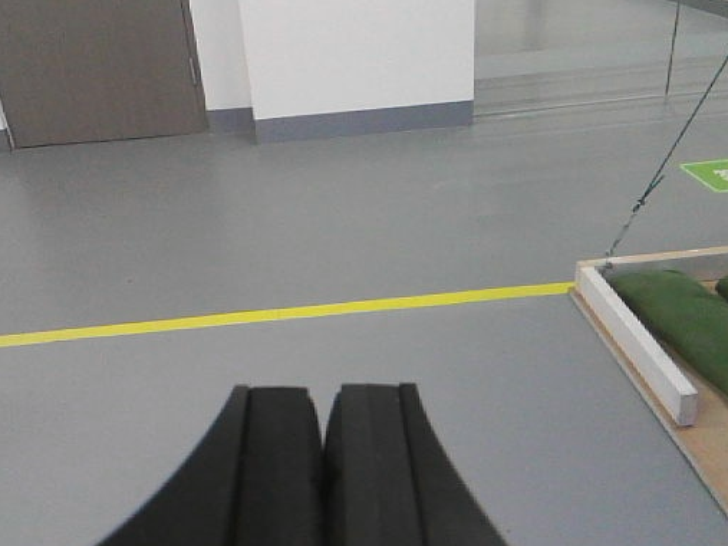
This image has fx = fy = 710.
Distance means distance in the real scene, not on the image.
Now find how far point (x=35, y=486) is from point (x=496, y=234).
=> 139 centimeters.
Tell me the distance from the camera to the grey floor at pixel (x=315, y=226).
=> 226 centimeters.
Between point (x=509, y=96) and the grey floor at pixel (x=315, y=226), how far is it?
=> 134 centimeters.
